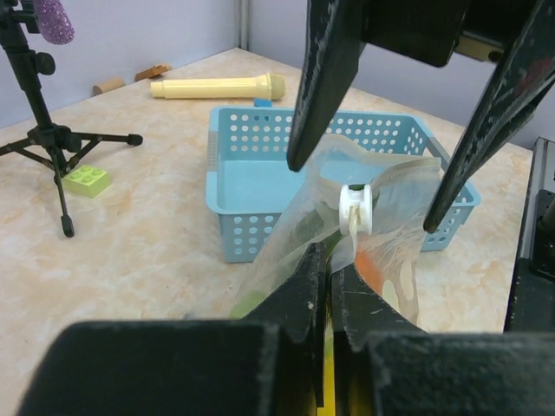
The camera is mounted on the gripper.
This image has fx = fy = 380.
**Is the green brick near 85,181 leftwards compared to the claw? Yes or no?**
yes

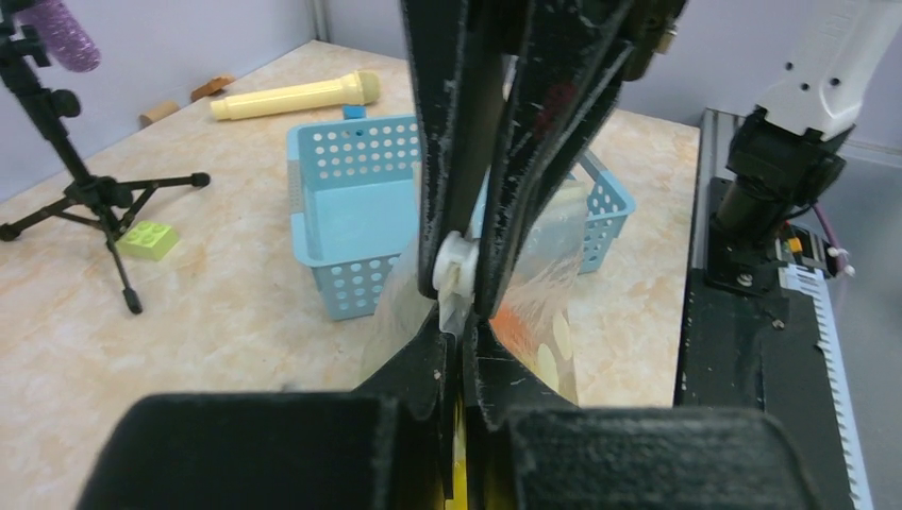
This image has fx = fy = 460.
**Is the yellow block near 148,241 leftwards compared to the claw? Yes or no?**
yes

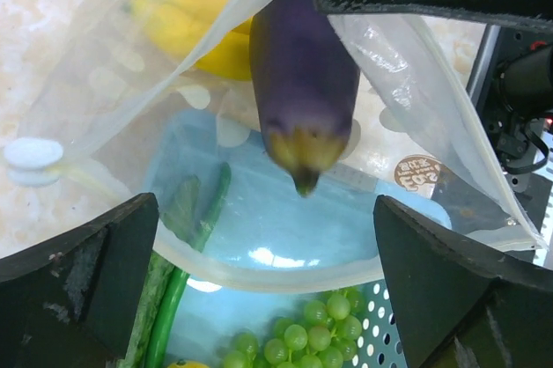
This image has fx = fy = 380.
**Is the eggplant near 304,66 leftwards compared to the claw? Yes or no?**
no

